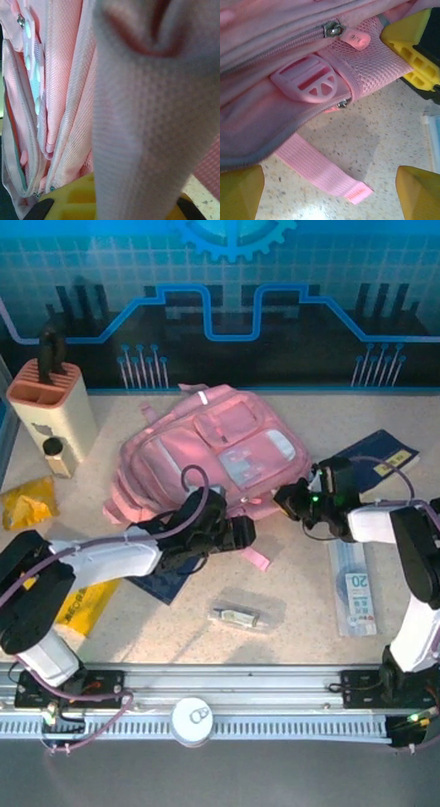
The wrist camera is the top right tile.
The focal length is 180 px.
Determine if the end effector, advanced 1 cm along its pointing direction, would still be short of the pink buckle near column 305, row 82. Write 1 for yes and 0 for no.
1
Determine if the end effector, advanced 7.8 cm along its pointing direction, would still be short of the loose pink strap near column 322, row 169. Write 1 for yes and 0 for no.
0
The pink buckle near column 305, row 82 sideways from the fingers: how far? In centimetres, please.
Left 1.4 cm.
